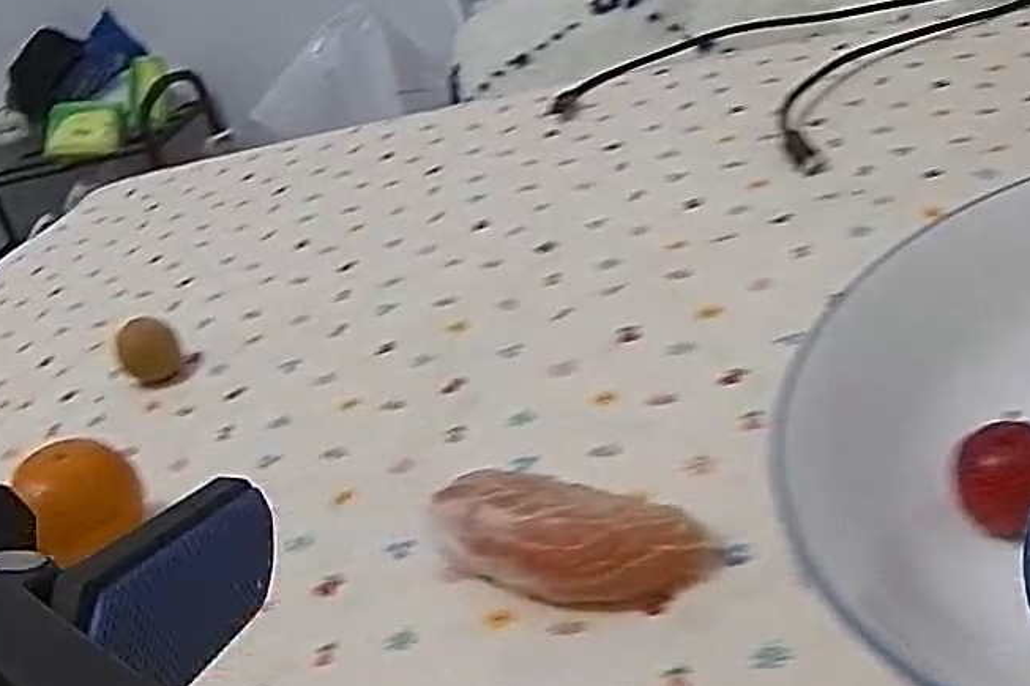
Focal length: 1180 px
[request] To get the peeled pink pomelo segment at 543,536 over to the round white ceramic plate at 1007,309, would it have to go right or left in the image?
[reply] right
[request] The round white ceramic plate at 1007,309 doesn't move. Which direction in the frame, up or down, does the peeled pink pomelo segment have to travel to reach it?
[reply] up
